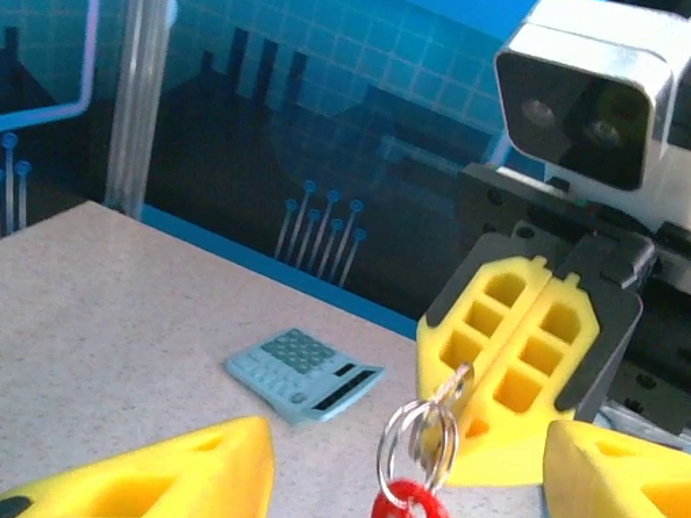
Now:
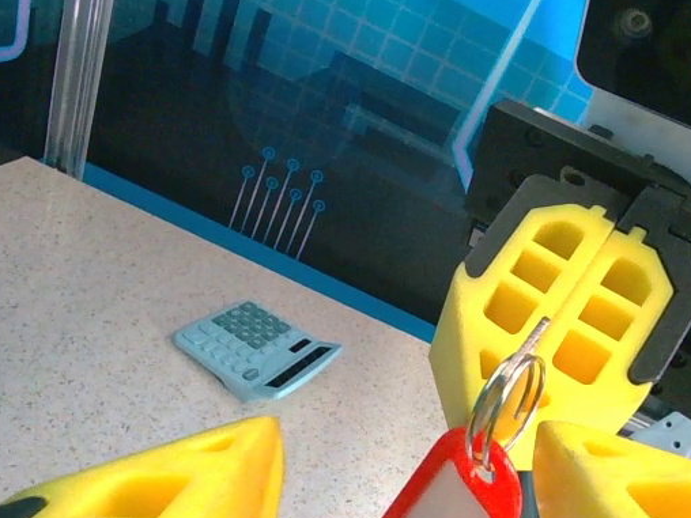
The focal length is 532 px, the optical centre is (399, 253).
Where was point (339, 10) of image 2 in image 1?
[370, 48]
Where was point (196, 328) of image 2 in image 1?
[246, 355]
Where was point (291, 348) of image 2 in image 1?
[336, 372]
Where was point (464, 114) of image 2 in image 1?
[496, 139]
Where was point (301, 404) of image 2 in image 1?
[347, 426]
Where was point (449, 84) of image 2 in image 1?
[480, 111]
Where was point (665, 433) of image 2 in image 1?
out of view
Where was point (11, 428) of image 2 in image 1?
[81, 451]
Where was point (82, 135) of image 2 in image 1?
[139, 179]
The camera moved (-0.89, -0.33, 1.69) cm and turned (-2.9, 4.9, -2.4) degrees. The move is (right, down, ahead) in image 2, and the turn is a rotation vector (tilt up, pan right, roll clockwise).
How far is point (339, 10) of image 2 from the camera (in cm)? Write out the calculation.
In image 1: (370, 48)
Lens distortion: small
Without the rotation = (370, 48) rotated by (2.9, -4.9, 2.4) degrees = (332, 13)
Shift in x = 332 - 339 = -7 px, too small to triangulate
Depth by eye ~ 63.6 cm
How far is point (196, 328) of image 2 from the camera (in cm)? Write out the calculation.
In image 1: (246, 355)
Lens distortion: small
Without the rotation = (246, 355) rotated by (2.9, -4.9, 2.4) degrees = (193, 322)
Shift in y = 322 - 328 = -6 px, too small to triangulate
Depth by eye ~ 56.5 cm
